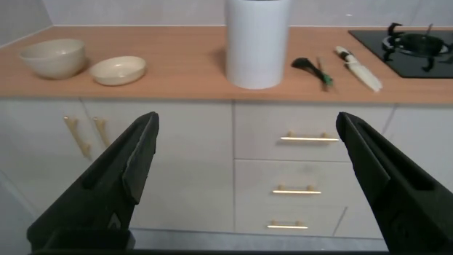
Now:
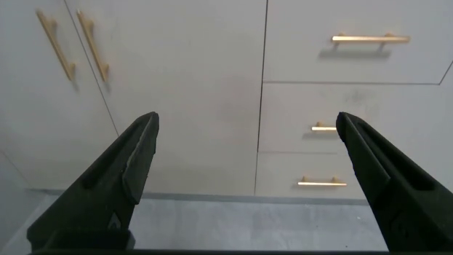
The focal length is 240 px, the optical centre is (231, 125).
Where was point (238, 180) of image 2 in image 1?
[220, 221]
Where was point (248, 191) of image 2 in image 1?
[229, 228]
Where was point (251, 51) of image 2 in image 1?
[223, 141]
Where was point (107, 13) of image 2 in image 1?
[114, 117]
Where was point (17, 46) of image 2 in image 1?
[47, 133]
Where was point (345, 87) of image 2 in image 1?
[297, 163]
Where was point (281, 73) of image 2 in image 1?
[247, 155]
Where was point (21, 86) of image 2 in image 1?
[47, 156]
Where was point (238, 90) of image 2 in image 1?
[215, 164]
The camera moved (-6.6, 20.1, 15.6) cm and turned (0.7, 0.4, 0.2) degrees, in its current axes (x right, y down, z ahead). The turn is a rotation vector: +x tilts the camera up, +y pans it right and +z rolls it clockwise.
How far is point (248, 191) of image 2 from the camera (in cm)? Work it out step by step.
Same point in image 1: (229, 228)
Lens distortion: small
With the camera's turn undone = (229, 228) rotated by (-0.7, -0.4, -0.2) degrees = (228, 232)
Disparity in y = 232 - 191 = 41 px
Pixels from centre = 232 - 125 = 107 px
Depth = (focal length * move down - pixels from centre * move ahead) / disparity = (240 * 20.1 - 107 * 15.6) / 41 = (4824 - 1669.2) / 41 = 3154.8 / 41 = 76.9 cm
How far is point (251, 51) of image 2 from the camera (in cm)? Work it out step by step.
Same point in image 1: (223, 141)
Lens distortion: small
With the camera's turn undone = (223, 141) rotated by (-0.7, -0.4, -0.2) degrees = (221, 144)
Disparity in y = 144 - 51 = 93 px
Pixels from centre = 144 - 125 = 19 px
Depth = (focal length * move down - pixels from centre * move ahead) / disparity = (240 * 20.1 - 19 * 15.6) / 93 = (4824 - 296.4) / 93 = 4527.6 / 93 = 48.7 cm
